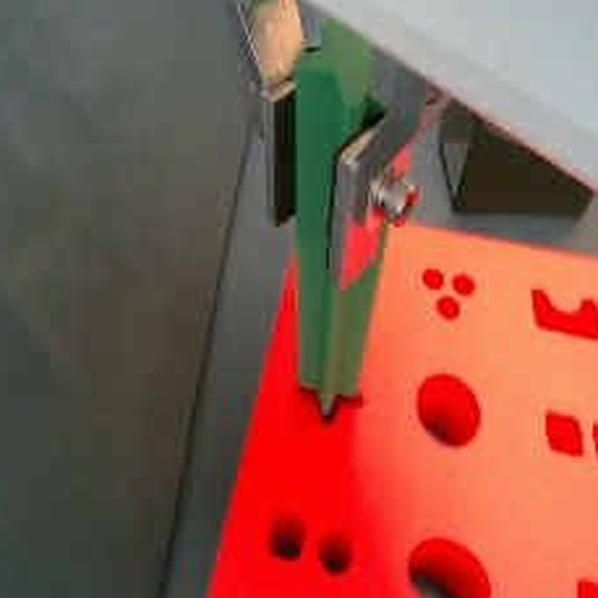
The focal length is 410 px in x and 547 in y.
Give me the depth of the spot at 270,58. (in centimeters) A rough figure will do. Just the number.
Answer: 13
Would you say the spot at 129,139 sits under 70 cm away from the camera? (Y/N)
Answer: Y.
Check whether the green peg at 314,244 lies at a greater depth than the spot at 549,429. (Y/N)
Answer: N.
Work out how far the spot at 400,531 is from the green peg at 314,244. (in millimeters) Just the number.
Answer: 120
